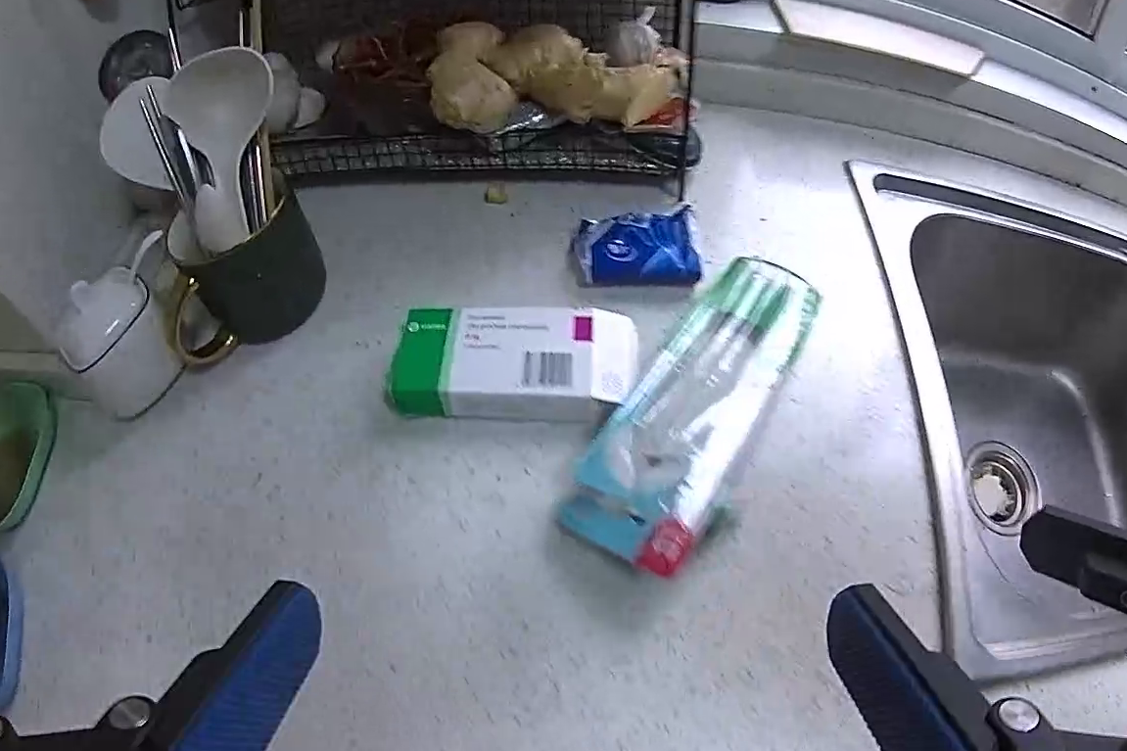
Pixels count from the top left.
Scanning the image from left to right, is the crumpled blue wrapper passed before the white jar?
No

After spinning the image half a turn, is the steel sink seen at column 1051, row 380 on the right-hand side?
No

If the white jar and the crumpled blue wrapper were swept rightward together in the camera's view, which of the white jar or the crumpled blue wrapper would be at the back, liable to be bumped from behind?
The white jar

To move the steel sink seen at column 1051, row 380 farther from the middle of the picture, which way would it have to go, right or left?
Right

